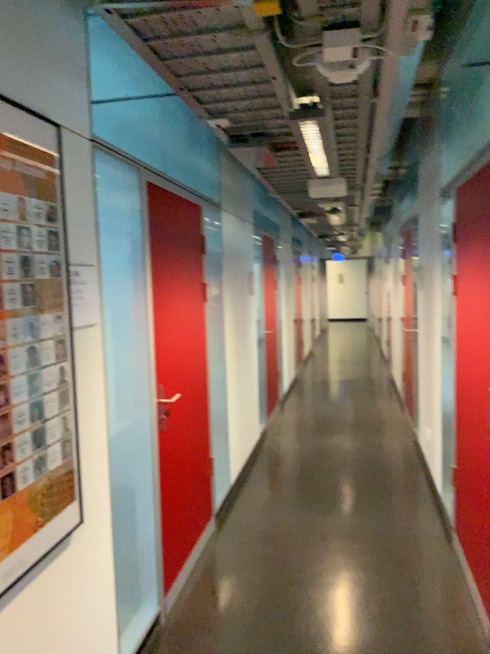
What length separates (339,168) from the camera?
3.15m

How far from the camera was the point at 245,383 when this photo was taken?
473 centimetres

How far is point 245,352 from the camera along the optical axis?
4.73 metres

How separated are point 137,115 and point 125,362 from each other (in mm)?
2268

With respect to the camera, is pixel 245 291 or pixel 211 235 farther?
pixel 245 291

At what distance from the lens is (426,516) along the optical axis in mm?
3678

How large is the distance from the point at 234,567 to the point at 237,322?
1922 millimetres

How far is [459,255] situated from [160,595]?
7.47ft

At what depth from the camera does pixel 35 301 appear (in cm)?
157

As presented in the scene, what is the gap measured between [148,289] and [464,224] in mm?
1558

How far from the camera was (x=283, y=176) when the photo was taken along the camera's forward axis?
375 centimetres

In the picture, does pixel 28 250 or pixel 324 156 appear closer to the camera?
pixel 28 250

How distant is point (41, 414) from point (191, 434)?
164cm

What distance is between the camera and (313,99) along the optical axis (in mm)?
2119

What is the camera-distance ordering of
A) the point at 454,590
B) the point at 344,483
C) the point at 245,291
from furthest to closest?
the point at 245,291, the point at 344,483, the point at 454,590

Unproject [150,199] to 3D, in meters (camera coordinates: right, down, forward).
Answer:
(-0.44, -0.57, 2.60)

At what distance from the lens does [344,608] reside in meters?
2.69

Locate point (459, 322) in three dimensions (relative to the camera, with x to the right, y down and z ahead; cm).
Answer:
(112, 1, 285)

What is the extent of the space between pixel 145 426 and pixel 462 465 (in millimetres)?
1627

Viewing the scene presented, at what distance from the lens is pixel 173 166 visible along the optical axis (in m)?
3.82

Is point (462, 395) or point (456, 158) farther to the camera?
point (456, 158)

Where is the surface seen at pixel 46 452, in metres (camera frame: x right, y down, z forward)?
(-0.58, 0.39, 1.61)

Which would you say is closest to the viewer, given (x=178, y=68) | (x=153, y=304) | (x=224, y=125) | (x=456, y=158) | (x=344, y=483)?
(x=178, y=68)
